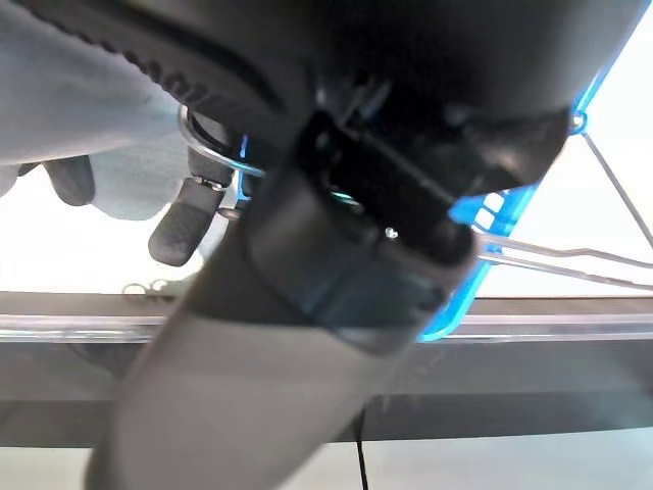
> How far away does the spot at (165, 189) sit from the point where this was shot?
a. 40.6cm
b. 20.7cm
a
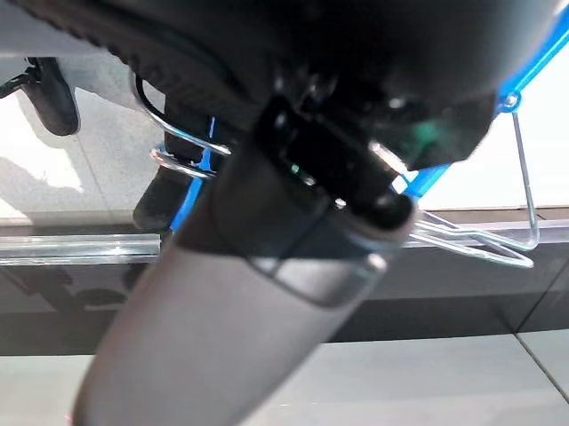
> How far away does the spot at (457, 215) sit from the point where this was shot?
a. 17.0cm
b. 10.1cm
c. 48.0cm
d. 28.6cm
c
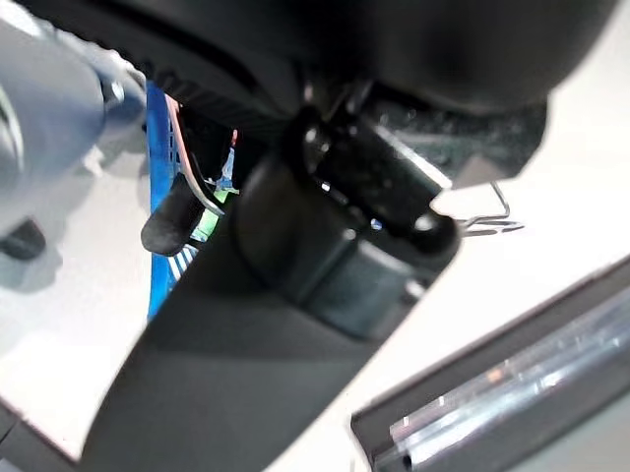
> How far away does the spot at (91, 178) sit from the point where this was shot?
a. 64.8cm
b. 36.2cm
b
